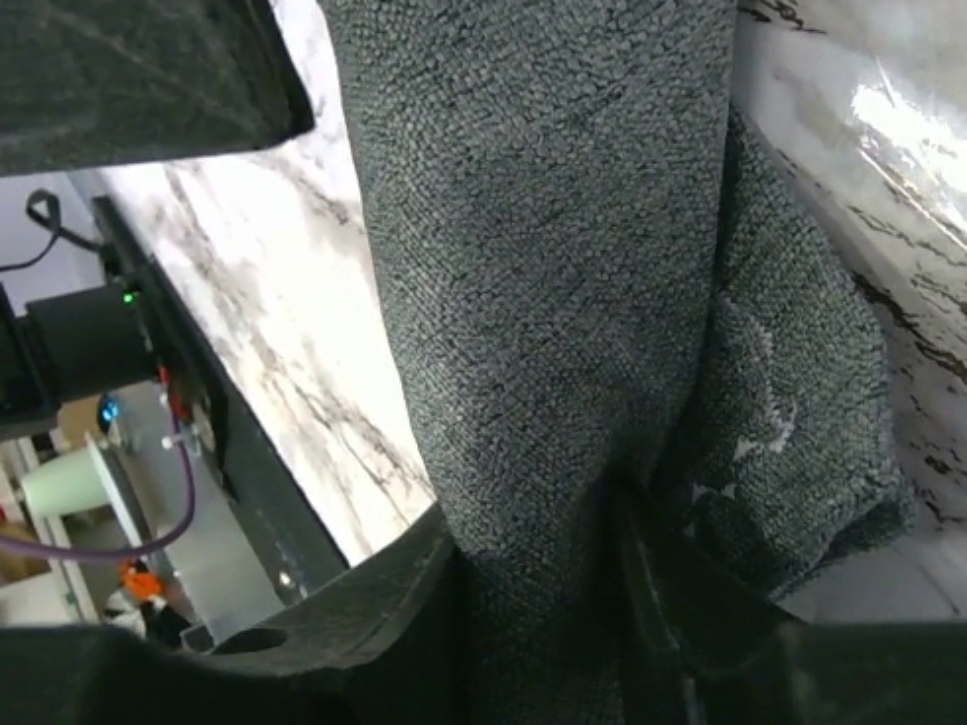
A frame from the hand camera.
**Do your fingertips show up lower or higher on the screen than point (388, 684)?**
Higher

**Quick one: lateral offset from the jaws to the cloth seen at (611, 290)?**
Right by 1 centimeter

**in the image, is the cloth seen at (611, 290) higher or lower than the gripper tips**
Higher

